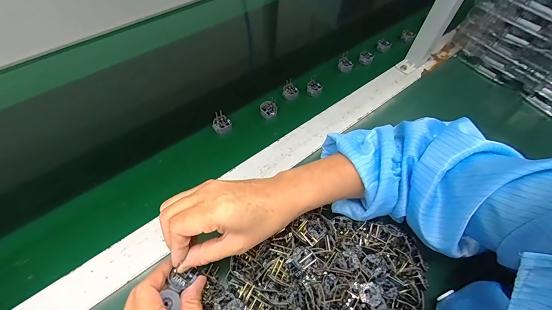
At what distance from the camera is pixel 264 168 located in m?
0.42

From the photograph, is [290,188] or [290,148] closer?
[290,188]

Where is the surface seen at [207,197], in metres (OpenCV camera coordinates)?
(-0.058, 0.036, 0.248)

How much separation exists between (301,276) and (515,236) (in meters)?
0.20

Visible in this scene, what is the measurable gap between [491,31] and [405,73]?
0.15 metres

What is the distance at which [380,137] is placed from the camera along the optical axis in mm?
336

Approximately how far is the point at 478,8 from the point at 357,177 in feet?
1.39

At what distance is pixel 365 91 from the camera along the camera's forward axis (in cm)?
50.7

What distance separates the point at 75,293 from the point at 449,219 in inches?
16.00

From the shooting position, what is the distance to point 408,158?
0.33 m

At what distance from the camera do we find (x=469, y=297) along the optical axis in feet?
0.92

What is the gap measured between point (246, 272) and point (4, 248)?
289 mm

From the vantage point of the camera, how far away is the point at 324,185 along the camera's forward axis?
11.76 inches

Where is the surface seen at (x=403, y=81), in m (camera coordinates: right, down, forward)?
(0.229, -0.132, 0.527)

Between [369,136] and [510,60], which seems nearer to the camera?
[369,136]

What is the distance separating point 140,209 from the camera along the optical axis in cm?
39.2

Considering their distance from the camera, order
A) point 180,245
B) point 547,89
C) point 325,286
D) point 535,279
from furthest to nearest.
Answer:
point 547,89
point 325,286
point 180,245
point 535,279

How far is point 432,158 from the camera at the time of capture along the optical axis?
1.032 feet

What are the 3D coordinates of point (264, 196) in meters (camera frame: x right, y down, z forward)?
(-0.010, 0.039, 0.269)

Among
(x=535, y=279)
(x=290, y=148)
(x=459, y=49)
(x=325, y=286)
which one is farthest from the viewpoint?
(x=459, y=49)

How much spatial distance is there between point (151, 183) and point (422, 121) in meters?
0.36

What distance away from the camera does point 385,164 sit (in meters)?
0.31

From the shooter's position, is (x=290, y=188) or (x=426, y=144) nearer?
(x=290, y=188)
